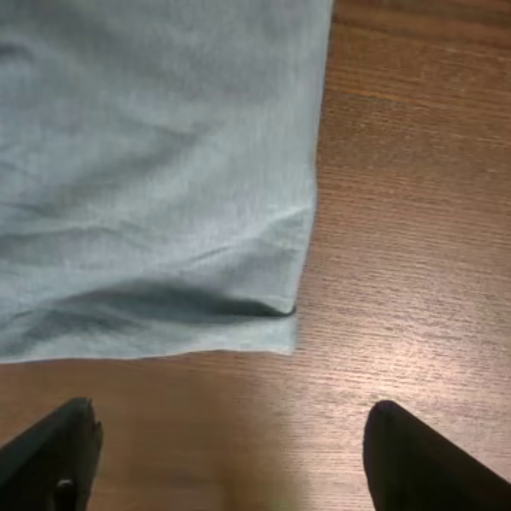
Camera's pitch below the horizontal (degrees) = 72
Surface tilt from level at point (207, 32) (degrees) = 0
